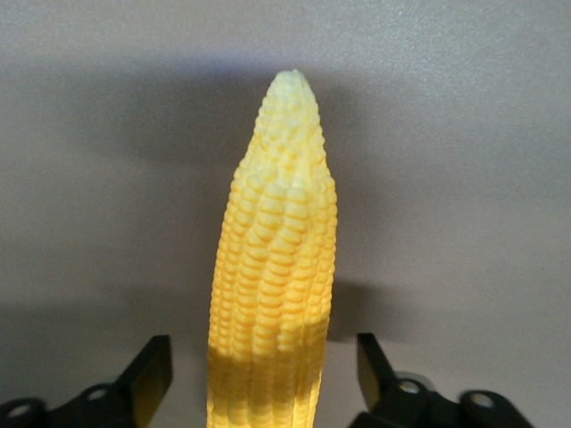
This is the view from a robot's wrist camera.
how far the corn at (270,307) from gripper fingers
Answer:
The corn is 2.3in away.
